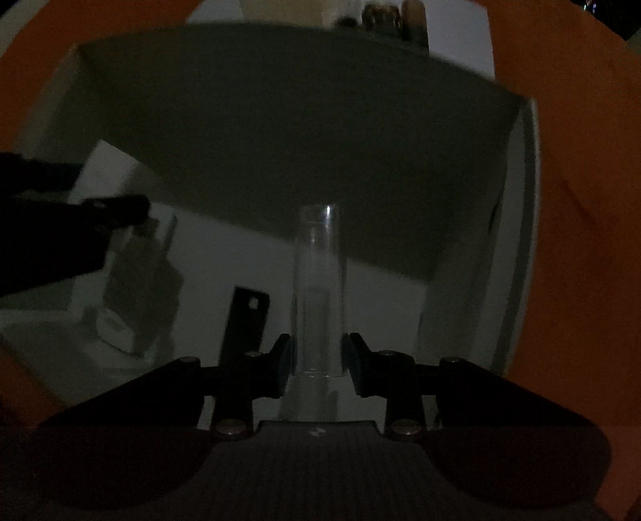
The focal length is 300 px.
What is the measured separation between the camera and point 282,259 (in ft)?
0.739

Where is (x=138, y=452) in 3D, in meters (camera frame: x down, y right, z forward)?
(0.034, -0.037, 0.042)

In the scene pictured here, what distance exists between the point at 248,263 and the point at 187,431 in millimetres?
180

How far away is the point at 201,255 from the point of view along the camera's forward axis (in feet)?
0.728

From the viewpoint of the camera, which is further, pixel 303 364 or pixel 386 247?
pixel 386 247

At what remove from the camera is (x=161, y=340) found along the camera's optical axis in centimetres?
21.0

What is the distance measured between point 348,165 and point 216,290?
0.474 feet

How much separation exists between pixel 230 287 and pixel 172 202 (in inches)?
3.62

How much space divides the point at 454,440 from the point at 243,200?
0.223 metres

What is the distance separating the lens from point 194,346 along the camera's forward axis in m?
0.212

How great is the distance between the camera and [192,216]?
0.737 feet

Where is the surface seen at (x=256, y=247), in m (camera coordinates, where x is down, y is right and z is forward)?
(-0.023, -0.054, 0.226)

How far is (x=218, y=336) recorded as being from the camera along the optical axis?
0.706ft

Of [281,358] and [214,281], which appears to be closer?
[281,358]

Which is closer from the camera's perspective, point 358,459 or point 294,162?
point 358,459

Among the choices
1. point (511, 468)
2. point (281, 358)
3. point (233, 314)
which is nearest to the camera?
point (511, 468)

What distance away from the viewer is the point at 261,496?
1.47 inches

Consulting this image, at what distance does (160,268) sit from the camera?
21.6cm

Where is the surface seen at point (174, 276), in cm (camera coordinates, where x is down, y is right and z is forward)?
(-0.1, -12.2, 21.8)

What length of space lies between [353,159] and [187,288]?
16.9 cm

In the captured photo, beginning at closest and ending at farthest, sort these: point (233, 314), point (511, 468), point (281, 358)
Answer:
point (511, 468) → point (281, 358) → point (233, 314)

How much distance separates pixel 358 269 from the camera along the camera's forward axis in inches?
8.79

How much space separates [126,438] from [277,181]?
0.218m
